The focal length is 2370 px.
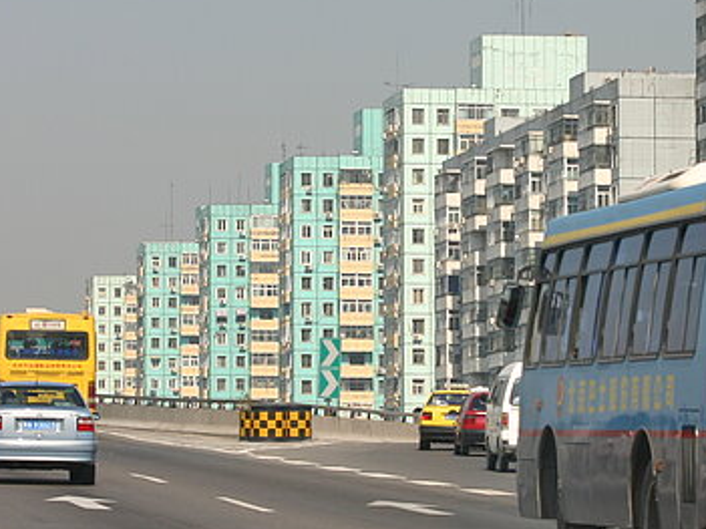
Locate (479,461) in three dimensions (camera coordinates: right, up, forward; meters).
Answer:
(2.86, -4.45, 53.33)

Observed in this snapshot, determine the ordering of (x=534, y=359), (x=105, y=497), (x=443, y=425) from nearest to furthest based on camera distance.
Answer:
(x=534, y=359), (x=105, y=497), (x=443, y=425)

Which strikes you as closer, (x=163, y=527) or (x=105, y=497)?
(x=163, y=527)

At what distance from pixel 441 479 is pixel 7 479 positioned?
818 cm

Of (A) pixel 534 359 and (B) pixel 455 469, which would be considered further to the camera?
(B) pixel 455 469

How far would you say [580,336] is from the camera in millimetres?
20791

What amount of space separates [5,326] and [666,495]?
53951mm

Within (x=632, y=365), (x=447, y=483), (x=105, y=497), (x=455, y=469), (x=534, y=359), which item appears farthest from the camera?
(x=455, y=469)

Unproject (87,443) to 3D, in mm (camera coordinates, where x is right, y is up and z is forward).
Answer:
(-3937, -2656, 35186)

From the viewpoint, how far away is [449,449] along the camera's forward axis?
63.5m

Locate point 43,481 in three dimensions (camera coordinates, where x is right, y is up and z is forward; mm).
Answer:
(-4863, -3412, 37260)

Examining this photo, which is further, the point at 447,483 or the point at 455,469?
the point at 455,469

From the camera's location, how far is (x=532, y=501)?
2169 cm

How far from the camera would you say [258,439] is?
65.8 m

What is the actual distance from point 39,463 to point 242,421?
31414 millimetres

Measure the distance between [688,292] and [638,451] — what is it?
1.59 m

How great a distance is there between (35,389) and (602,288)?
17.0 metres

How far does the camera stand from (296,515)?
28060 millimetres

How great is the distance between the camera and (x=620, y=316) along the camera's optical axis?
19.6 m

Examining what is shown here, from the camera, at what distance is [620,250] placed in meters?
19.9

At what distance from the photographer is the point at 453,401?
209ft

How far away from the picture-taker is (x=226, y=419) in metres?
72.3

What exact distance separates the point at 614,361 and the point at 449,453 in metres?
40.3
